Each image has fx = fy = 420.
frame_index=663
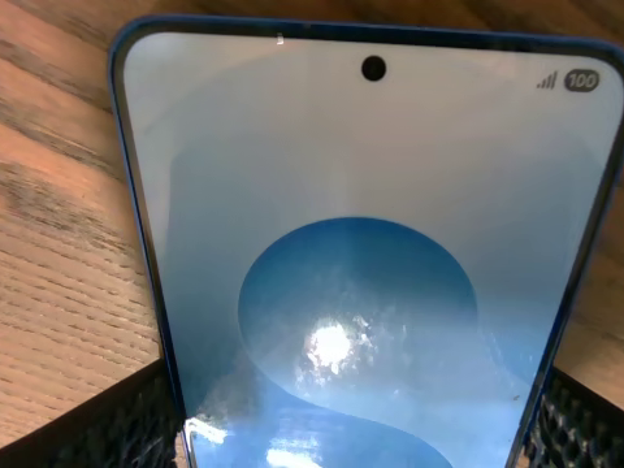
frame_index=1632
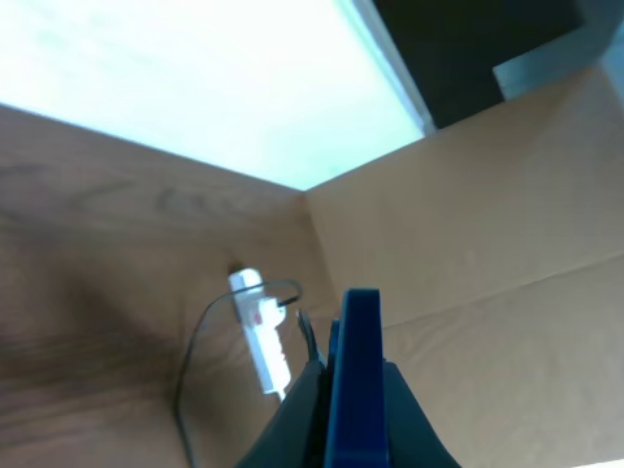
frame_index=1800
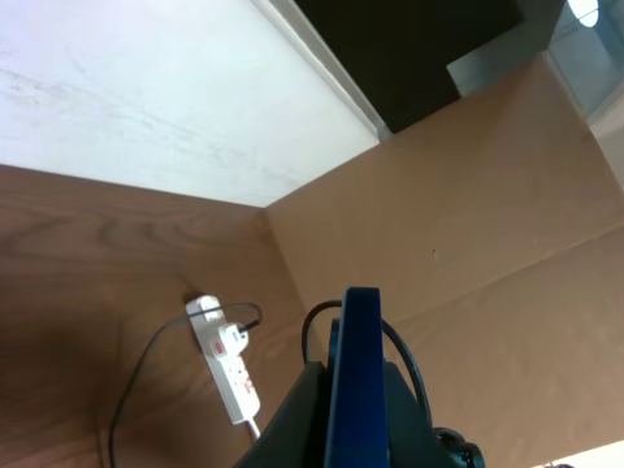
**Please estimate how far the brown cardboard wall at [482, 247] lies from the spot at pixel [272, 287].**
490 mm

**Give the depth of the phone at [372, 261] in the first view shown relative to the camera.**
74 mm

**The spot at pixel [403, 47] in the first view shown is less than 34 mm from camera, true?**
no

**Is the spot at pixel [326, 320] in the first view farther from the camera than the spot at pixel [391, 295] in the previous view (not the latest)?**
no

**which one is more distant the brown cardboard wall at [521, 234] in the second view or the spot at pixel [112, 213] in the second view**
the brown cardboard wall at [521, 234] in the second view

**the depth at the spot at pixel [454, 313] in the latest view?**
942 mm

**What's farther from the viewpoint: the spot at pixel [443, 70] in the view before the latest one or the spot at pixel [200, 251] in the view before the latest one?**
the spot at pixel [443, 70] in the view before the latest one

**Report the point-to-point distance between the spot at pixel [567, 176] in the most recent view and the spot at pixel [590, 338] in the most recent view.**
349 mm

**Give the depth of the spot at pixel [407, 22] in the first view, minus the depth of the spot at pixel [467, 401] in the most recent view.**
-863 mm

